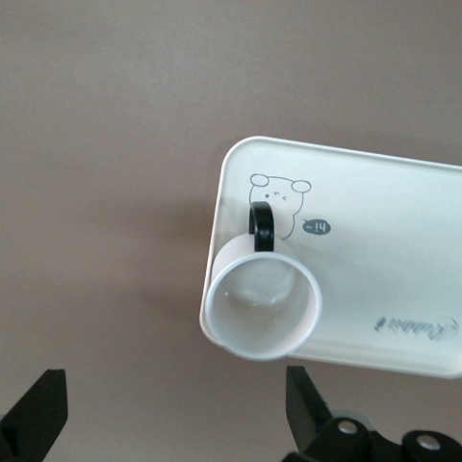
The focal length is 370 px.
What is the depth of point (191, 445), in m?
0.448
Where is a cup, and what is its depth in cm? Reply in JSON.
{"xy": [264, 309], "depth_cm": 38.5}
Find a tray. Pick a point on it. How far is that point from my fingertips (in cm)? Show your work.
Where the fingertips would meet: pixel (178, 376), depth ≈ 16.4 cm
Tray: pixel (392, 250), depth ≈ 38.0 cm
Ahead = object depth - fingertip depth = 38.0 - 16.4 = 21.6 cm
Right of the fingertips ≈ 20.5 cm
Down from the fingertips ≈ -4.6 cm
Total distance = sqrt(ahead^2 + right^2 + down^2) = sqrt(21.6^2 + 20.5^2 + (-4.6)^2) = 30.1 cm
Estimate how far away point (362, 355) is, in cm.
41.1
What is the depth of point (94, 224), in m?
0.382
